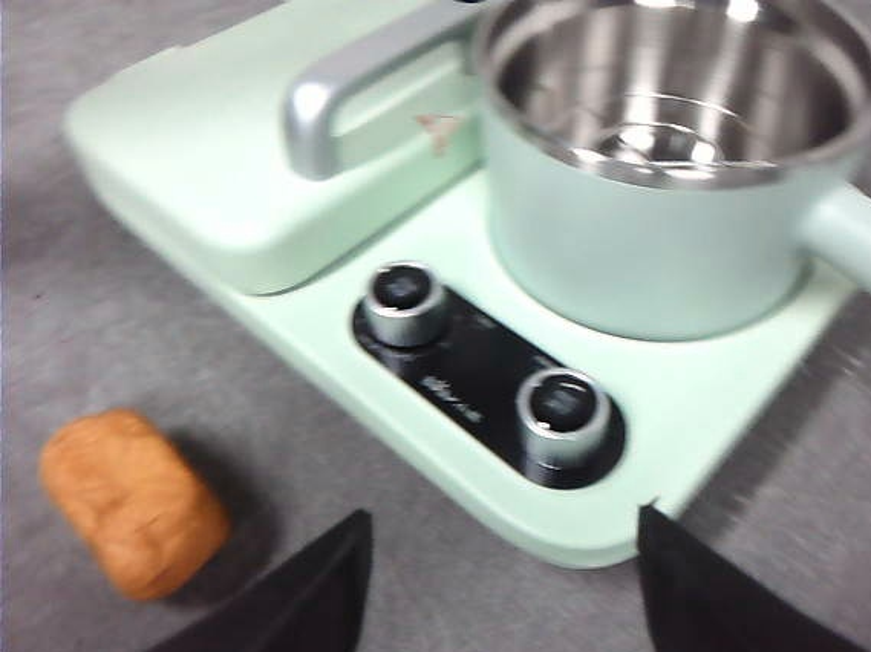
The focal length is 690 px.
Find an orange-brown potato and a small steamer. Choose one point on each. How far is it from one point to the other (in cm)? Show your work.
Orange-brown potato: pixel (133, 501), depth: about 26.0 cm
Small steamer: pixel (675, 169), depth: about 22.7 cm
Offset across the image: about 22.6 cm
Depth offset = 26.0 - 22.7 = 3.3 cm
Total distance = sqrt(offset across the image^2 + depth offset^2) = sqrt(22.6^2 + 3.3^2) = 22.8 cm
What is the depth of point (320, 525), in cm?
30.2
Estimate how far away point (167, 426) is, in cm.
33.4
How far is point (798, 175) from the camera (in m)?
0.231
